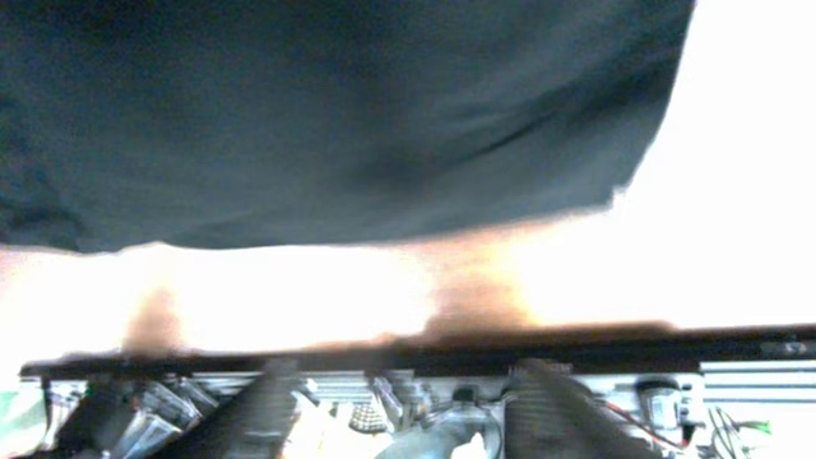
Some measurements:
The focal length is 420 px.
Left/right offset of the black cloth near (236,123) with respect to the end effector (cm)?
8.3 cm to the left

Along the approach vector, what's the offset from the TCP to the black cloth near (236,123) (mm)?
132 mm

